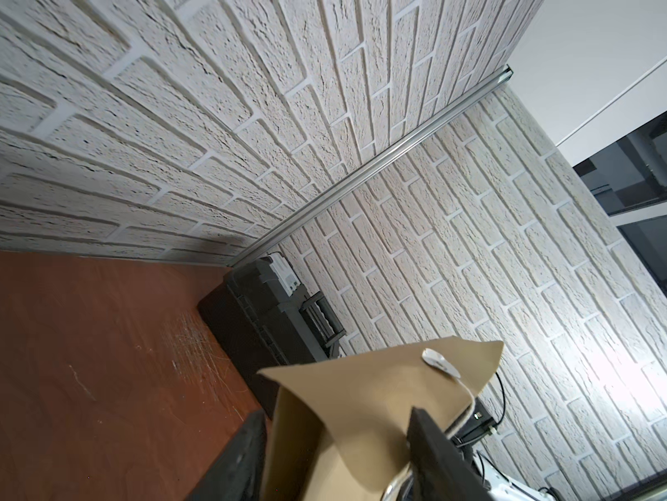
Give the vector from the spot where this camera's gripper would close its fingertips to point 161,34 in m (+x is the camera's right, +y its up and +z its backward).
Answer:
(-0.169, 0.249, -0.188)

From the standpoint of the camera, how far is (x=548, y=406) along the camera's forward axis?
0.707m

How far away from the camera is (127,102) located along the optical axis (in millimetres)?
319

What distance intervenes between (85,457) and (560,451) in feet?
3.221

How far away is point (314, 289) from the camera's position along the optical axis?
2.812 ft

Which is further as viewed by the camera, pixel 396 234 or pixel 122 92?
pixel 396 234

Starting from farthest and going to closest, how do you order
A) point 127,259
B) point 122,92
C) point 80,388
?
point 127,259 → point 80,388 → point 122,92

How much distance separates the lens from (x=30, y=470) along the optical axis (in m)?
0.275

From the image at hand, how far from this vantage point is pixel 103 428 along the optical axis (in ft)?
1.132

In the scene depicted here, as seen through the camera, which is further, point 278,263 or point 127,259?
point 278,263

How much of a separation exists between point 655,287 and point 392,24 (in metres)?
0.848

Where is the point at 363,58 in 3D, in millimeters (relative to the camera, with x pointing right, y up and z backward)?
(49, 285, -456)

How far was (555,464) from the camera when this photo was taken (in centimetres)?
69.7

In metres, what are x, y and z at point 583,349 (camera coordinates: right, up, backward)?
(0.640, -0.236, -0.696)

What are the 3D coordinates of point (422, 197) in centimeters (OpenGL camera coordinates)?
(25.7, 13.9, -80.4)

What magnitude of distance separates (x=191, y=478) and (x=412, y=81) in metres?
0.759

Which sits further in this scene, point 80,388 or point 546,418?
point 546,418

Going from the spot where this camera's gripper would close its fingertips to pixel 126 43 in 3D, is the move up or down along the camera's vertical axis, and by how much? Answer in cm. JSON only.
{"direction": "up", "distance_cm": 23.5}

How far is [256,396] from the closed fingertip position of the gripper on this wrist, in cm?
60.7

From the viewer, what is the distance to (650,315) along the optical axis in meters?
0.670

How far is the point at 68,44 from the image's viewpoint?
0.252m

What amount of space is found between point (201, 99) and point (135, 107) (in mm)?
73

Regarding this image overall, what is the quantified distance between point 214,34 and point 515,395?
93.6 centimetres

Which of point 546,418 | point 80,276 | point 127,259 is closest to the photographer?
point 80,276

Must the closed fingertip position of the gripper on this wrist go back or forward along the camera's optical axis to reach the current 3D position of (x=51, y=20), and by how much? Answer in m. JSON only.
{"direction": "forward", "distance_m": 0.141}

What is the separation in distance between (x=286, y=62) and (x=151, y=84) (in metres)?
0.166

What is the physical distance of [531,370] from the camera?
71.9cm
